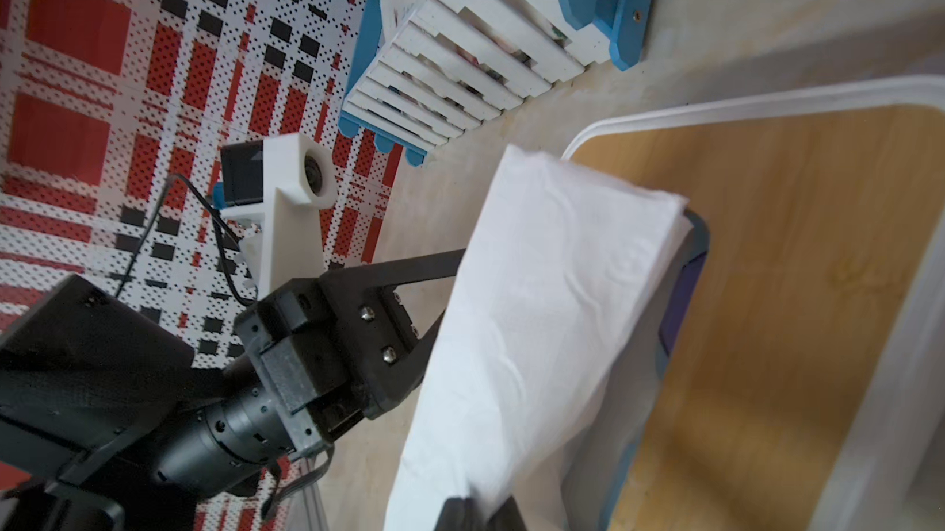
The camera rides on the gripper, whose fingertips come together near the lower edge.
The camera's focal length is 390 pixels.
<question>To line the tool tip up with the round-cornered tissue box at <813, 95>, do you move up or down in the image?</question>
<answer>Up.</answer>
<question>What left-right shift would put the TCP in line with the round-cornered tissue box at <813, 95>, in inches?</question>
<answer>3.3 inches right.</answer>
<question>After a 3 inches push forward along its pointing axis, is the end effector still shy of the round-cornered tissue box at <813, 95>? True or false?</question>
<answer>False.</answer>
